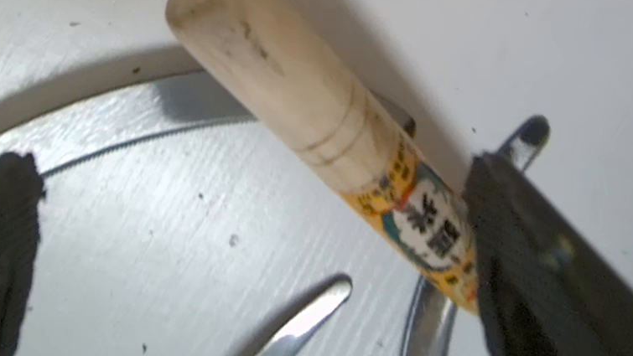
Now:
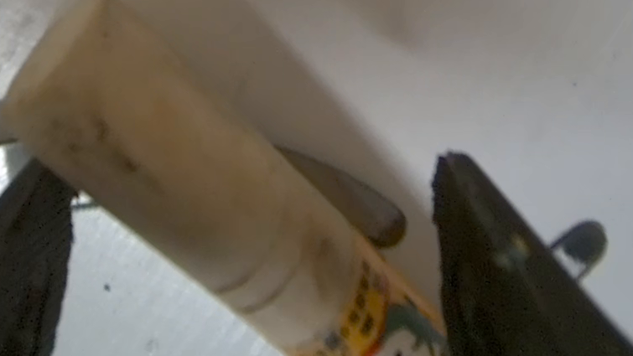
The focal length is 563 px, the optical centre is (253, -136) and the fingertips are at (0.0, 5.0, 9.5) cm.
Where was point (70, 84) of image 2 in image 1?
out of view
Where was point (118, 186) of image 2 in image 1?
[255, 68]
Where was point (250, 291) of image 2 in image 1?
[332, 145]
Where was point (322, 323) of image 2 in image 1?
[377, 169]
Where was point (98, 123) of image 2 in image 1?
[244, 24]
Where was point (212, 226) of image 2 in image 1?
[310, 98]
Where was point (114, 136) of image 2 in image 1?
[254, 33]
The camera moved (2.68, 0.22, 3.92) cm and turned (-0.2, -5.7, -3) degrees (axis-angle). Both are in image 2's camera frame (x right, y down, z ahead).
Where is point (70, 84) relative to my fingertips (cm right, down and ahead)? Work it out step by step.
In image 1: out of view, so can't triangulate
Estimated depth: about 7.7 cm
Right of the camera: about -2.5 cm
Down from the camera: about 2.8 cm
Offset = (right, down, depth) - fingertips = (-2.5, 2.8, 7.7) - (0.0, 5.0, 9.5) = (-2.5, -2.2, -1.8) cm
Between the fingers? no
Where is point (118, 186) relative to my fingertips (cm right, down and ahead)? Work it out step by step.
In image 1: (255, 68)
Lens distortion: small
With the camera's turn undone = (255, 68) rotated by (0.2, 5.7, 3) degrees = (300, 68)
Parallax in x = 300 - 118 = 182 px
Pixels from centre = 300 - 253 = 47 px
Depth = (focal length * move right - pixels from centre * move ahead) / parallax = (563 * 2.68 - 47 * 3.92) / 182 = (1508.84 - 184.24) / 182 = 1324.6 / 182 = 7.3 cm
Right of the camera: about -1.7 cm
Down from the camera: about 3.9 cm
Offset = (right, down, depth) - fingertips = (-1.7, 3.9, 7.3) - (0.0, 5.0, 9.5) = (-1.7, -1.1, -2.2) cm
Between the fingers? no
